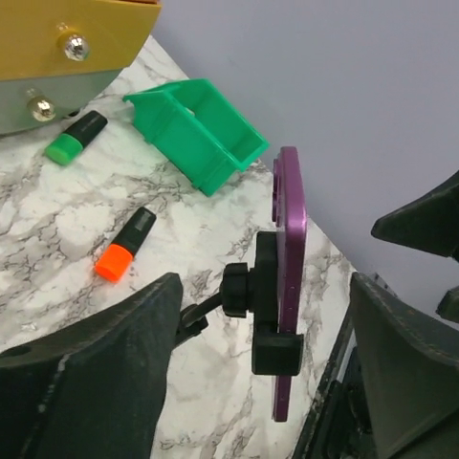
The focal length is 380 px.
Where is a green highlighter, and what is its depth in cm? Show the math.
Position in the image: (70, 143)
Opposite edges: (68, 128), (85, 146)
Apparent size = √((85 - 68)² + (146 - 128)²) = 25 px
Physical size ≈ 2.6 cm
Depth = focal length × physical size / apparent size = 380 × 2.6 / 25 = 39.5 cm
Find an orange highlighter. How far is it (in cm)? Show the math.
Position in the image: (114, 262)
Opposite edges: (116, 237), (137, 252)
Apparent size = √((137 - 116)² + (252 - 237)²) = 26 px
Physical size ≈ 2.6 cm
Depth = focal length × physical size / apparent size = 380 × 2.6 / 26 = 38.0 cm
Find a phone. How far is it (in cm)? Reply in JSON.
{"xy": [289, 190], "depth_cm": 14.4}
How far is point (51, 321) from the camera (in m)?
0.314
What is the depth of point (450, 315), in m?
0.185
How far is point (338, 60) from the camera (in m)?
0.627
